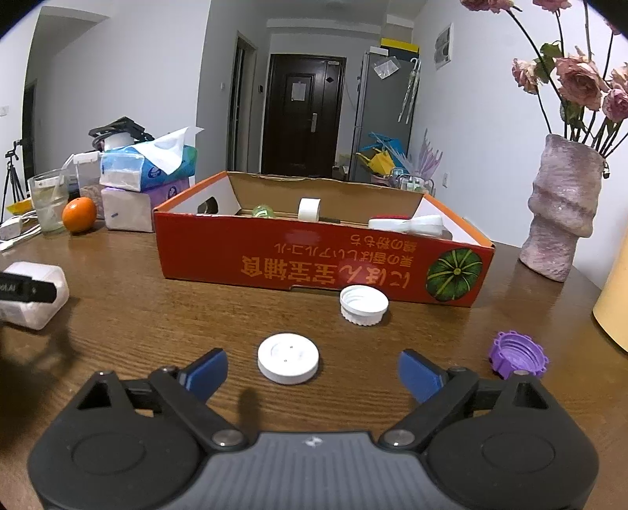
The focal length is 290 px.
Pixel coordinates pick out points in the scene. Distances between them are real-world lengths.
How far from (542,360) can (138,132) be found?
0.628 metres

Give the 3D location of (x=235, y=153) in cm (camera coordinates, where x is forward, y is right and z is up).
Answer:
(348.8, -104.6, 170.4)

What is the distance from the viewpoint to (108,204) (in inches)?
13.77

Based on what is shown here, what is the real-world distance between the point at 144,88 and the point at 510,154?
2998 millimetres

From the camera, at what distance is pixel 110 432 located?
0.047 meters

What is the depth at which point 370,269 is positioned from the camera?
0.259m

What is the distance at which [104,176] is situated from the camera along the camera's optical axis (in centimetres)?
33.9

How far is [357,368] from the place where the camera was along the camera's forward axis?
19.8 cm

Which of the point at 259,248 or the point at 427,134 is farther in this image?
the point at 427,134

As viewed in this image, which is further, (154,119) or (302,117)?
(302,117)

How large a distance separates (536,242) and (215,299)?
1.651 feet

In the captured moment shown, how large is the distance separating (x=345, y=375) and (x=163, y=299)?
17.3cm

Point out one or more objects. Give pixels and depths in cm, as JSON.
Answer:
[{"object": "flat white round lid", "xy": [289, 363], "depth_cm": 18.3}, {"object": "white tape roll", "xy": [309, 209], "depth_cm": 39.7}, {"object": "purple cap", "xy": [518, 355], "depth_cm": 19.2}, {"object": "orange cardboard box", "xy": [322, 267], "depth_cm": 25.9}, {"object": "white screw cap", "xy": [364, 304], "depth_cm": 24.1}]

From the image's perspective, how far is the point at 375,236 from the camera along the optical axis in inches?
9.48

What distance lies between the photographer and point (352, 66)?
3555 millimetres

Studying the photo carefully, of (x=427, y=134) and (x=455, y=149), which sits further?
(x=427, y=134)

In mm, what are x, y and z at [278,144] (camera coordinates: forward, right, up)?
(4301, -588, 2220)

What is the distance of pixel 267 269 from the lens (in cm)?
26.2
